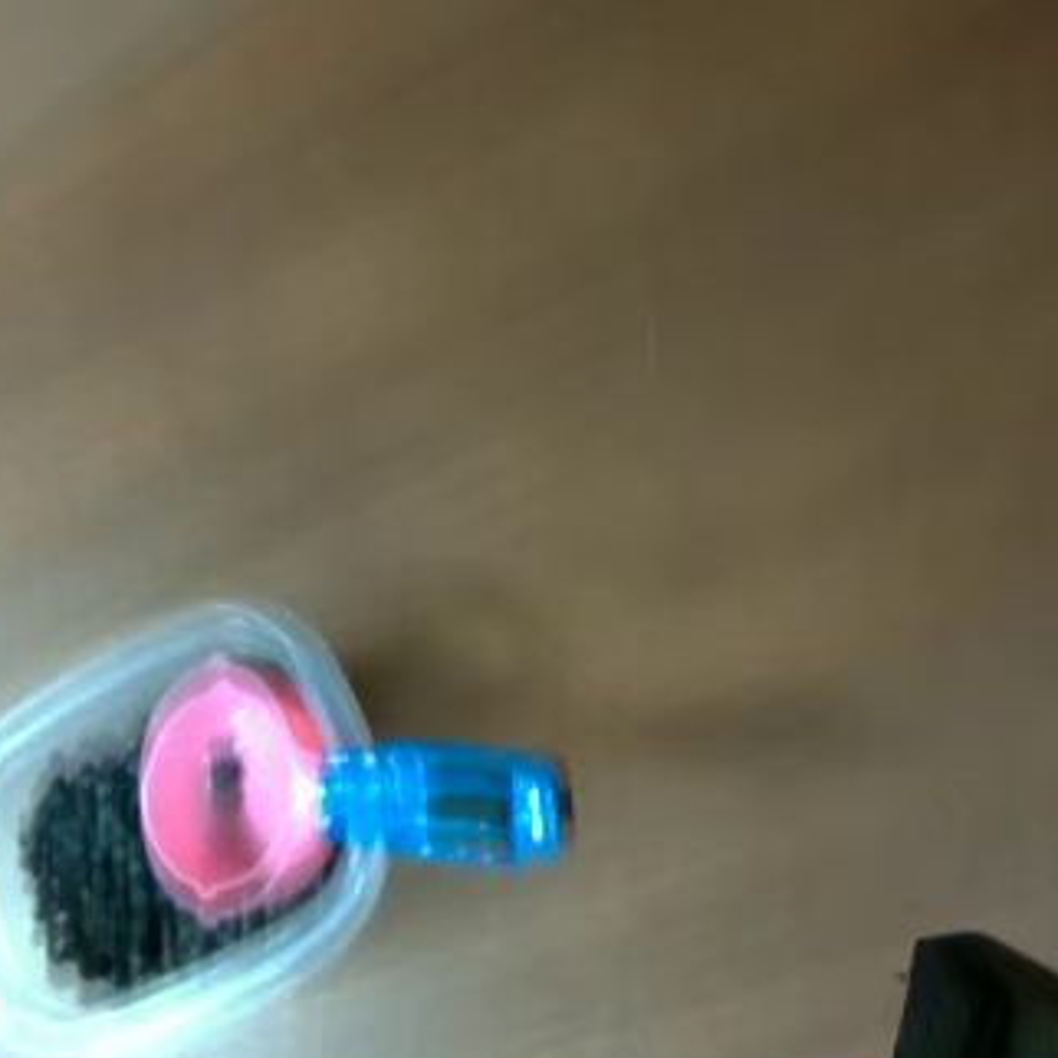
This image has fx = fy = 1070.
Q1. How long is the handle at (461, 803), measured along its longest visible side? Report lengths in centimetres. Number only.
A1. 7.5

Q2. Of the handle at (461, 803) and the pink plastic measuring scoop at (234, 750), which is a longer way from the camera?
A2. pink plastic measuring scoop

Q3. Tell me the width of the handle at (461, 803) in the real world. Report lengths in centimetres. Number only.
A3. 3.5

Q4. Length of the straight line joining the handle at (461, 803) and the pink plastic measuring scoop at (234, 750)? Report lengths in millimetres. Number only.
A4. 91

